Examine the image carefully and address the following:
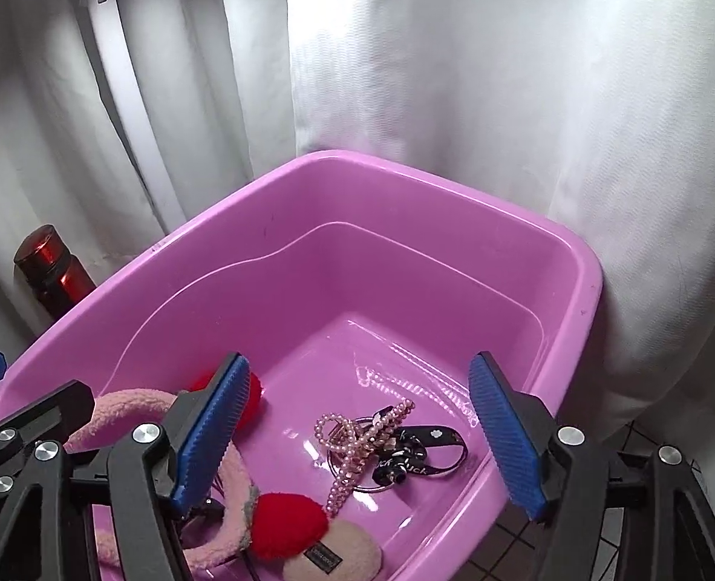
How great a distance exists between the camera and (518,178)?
0.271m

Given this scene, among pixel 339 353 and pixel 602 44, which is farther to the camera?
pixel 339 353

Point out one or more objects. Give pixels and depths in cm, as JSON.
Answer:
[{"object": "pink pearl clip", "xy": [358, 440], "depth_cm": 27.8}]

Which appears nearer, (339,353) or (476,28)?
(476,28)

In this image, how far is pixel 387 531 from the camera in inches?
10.13

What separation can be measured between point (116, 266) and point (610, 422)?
59.4 cm

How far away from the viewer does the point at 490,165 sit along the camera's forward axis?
11.12 inches

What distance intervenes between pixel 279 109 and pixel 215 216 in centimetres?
18.9

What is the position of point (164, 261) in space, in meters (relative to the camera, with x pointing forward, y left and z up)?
(0.239, 0.137, 0.019)

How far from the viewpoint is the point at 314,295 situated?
14.59 inches

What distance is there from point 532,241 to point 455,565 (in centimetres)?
18.9

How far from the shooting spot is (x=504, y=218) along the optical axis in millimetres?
224

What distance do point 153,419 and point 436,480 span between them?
0.779 ft

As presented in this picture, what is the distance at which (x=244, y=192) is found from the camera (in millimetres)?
272

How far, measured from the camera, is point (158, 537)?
4.8 cm

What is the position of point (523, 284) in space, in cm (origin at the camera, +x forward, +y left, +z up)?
(23.8, -11.4, 0.3)

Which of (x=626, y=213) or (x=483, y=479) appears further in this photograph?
(x=626, y=213)

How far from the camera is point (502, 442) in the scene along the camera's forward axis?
0.086 meters
